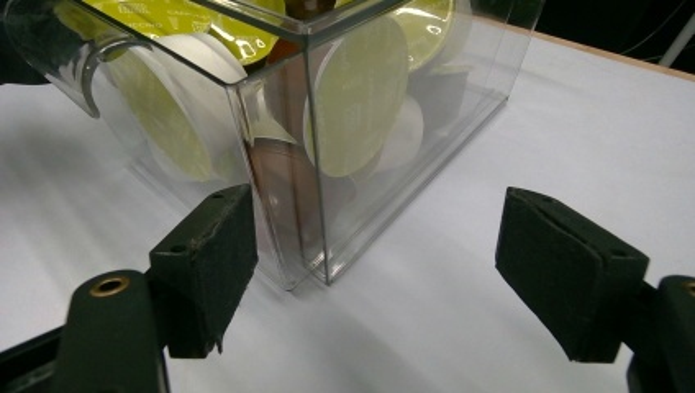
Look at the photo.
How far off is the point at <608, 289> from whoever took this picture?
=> 2.6 inches
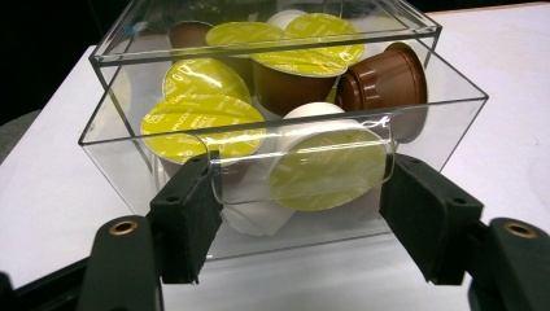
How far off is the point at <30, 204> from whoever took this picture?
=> 8.7 inches
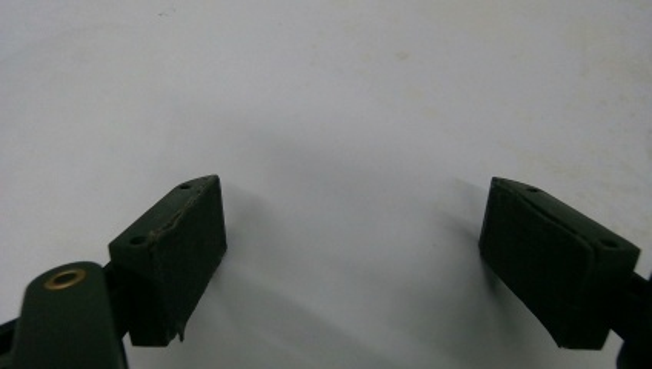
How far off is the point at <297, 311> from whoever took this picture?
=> 4.2 inches
